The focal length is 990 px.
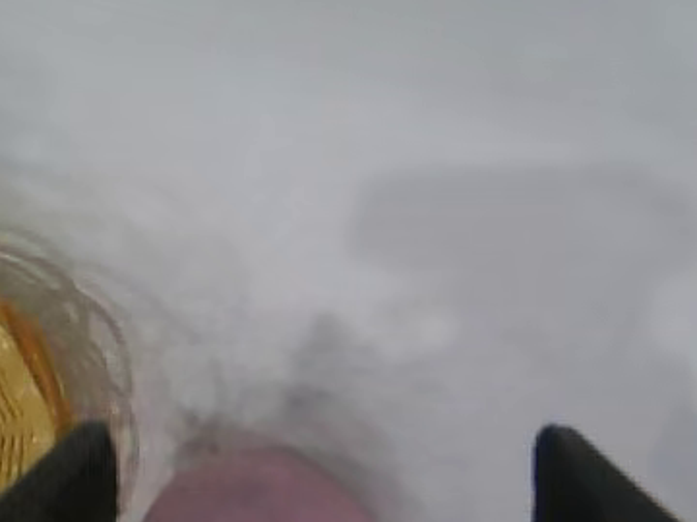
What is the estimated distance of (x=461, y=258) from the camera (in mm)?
252

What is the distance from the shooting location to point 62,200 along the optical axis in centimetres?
27.1

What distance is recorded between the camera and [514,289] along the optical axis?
0.817ft

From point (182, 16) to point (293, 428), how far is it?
0.115 metres

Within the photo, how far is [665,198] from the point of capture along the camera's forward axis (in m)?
0.245

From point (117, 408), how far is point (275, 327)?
4.8 cm

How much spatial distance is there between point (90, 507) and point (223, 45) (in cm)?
18.1

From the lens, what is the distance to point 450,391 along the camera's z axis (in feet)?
0.820

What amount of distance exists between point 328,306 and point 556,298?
5.8 cm

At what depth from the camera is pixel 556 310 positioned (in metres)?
0.247

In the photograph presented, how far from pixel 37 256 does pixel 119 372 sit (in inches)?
1.57

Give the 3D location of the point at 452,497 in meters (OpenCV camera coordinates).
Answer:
(0.026, 0.059, 0.248)

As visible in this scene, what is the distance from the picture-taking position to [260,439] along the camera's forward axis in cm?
25.7

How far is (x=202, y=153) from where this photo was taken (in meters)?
0.266

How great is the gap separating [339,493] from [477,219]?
7.6 cm

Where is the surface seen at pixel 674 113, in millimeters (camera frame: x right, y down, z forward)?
(80, -37, 246)

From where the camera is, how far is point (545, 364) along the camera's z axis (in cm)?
24.6

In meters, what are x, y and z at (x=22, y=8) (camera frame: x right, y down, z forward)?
(-0.092, -0.071, 0.278)
